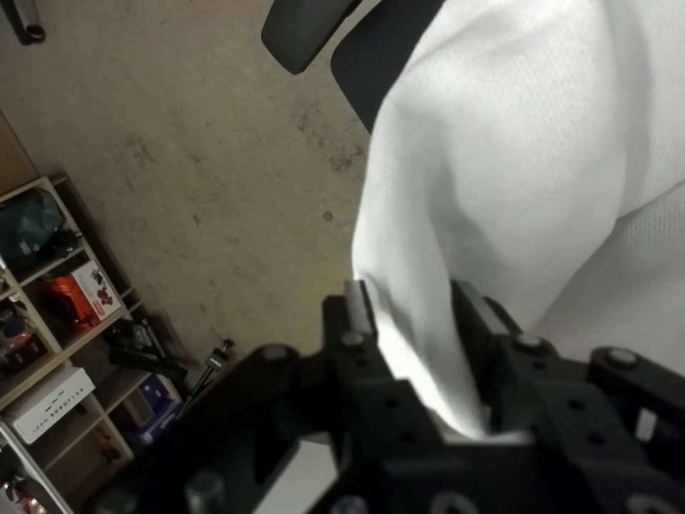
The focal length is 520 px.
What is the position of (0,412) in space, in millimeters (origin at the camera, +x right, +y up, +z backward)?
(-1306, -597, -1920)

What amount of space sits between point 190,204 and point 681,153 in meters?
1.87

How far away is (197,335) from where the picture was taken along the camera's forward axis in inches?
93.42

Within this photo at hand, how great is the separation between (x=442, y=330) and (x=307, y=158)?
1439mm

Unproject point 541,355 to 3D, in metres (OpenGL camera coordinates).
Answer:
(0.047, -0.024, -0.128)

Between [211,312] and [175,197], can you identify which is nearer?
[175,197]

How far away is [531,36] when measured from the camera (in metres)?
0.16

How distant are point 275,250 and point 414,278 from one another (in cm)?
167.5

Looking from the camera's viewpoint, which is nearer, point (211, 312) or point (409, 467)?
point (409, 467)

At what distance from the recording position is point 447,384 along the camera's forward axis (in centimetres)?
15.2

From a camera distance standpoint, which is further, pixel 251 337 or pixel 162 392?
pixel 162 392

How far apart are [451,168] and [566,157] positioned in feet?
0.11

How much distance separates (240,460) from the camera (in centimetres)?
9.5

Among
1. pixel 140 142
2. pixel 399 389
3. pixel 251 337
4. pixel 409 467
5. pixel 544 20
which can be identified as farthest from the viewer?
pixel 251 337

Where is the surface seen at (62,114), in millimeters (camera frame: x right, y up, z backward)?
(-1096, 558, -1984)

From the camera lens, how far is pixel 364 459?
9.4 centimetres

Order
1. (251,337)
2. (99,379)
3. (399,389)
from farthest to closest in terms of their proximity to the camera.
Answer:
(99,379) > (251,337) > (399,389)

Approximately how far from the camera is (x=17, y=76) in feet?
6.49

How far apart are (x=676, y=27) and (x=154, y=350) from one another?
2.60 m

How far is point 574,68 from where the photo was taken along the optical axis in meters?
0.16

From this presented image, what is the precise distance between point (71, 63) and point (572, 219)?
80.61 inches

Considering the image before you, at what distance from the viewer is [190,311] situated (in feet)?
7.53

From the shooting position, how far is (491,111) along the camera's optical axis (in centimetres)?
16.2
